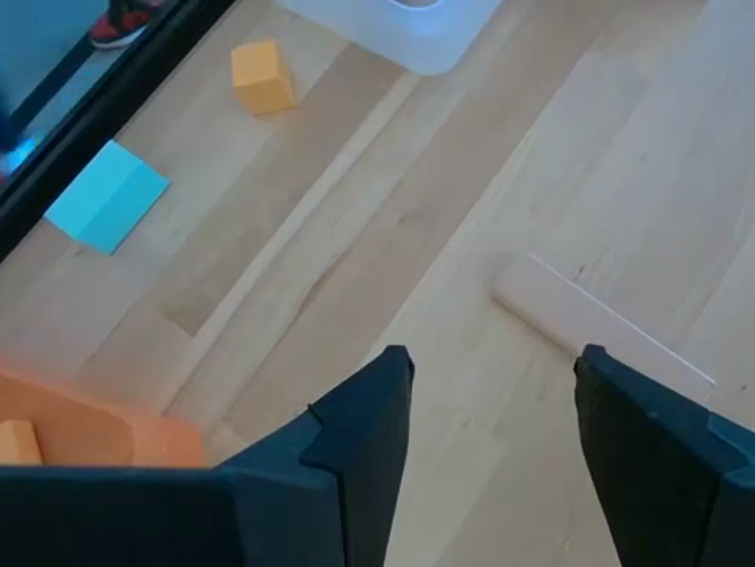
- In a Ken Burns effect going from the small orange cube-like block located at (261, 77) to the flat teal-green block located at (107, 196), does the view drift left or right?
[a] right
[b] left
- b
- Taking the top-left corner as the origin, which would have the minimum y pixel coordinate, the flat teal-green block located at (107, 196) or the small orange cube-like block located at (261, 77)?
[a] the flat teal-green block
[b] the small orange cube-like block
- b
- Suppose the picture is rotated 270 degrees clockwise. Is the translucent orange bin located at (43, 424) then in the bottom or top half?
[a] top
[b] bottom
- b
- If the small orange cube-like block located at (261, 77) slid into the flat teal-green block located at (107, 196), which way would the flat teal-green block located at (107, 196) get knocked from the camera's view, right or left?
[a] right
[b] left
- b
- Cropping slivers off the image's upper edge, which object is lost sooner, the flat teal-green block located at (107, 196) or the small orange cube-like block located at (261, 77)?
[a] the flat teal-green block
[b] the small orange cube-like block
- b
